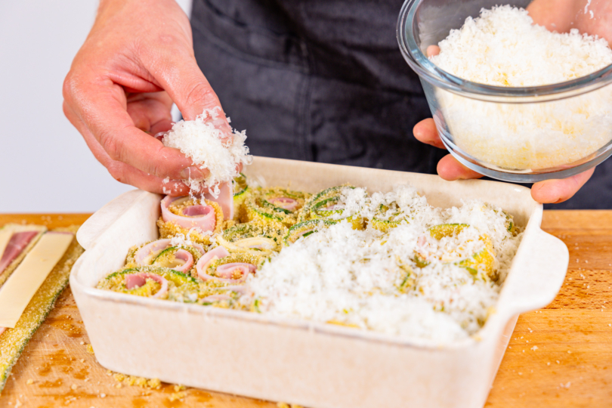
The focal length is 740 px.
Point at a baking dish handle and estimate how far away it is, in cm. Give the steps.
Pixel: (536, 274)
Edges: (511, 314), (557, 238)
Size in pixels = sqrt((557 - 511)^2 + (314 - 238)^2) = 89 px
Real size: about 5.5 cm
Distance = focal length * real size / size in pixels = 740 * 5.5 / 89 = 45.7 cm
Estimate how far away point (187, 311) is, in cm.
43.8
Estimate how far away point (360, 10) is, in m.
0.71
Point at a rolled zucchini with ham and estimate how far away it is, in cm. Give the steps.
Pixel: (151, 282)
Edges: (102, 279), (197, 285)
Size in pixels = sqrt((197 - 102)^2 + (285 - 279)^2) = 95 px
Real size: about 6.5 cm
Distance = focal length * real size / size in pixels = 740 * 6.5 / 95 = 50.6 cm
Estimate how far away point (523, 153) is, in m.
0.51
